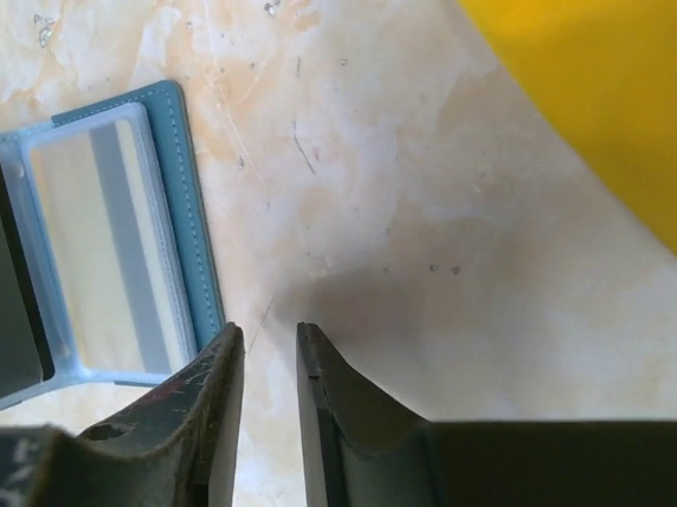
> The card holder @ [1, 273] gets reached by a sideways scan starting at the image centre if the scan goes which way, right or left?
left
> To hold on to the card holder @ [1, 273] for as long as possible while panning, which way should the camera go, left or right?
left
